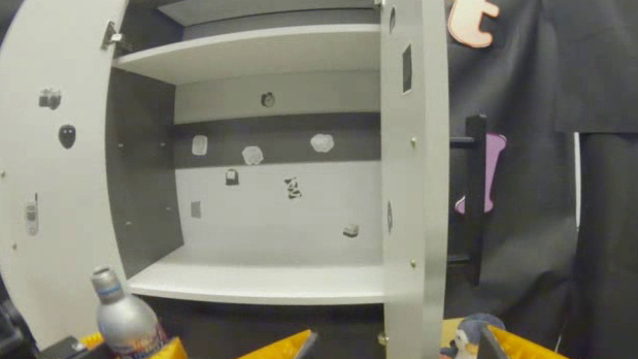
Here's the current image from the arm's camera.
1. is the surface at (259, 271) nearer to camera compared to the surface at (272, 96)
Yes
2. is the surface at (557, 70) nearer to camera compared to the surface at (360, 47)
No
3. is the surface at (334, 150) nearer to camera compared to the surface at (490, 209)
Yes
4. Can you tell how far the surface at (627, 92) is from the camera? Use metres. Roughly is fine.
0.55 m
